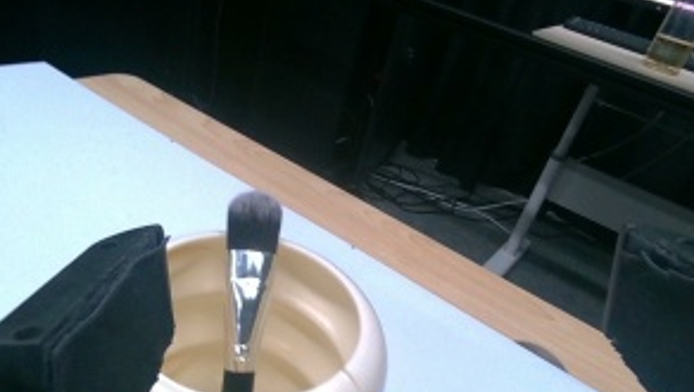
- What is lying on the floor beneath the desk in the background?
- A tangle of cables
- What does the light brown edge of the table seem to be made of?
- Wood or wood-effect laminate
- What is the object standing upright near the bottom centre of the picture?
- It is a brush with dark bristles and a shiny metal collar.
- Estimate how far the surface at (x=623, y=86) lies from the surface at (x=305, y=359) in the physical scene.
- Around 0.92m.
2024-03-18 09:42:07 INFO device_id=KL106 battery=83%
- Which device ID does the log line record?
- KL106
- How far away does the point at (x=690, y=10) sit from the point where this was shot?
- Around 1.01m.
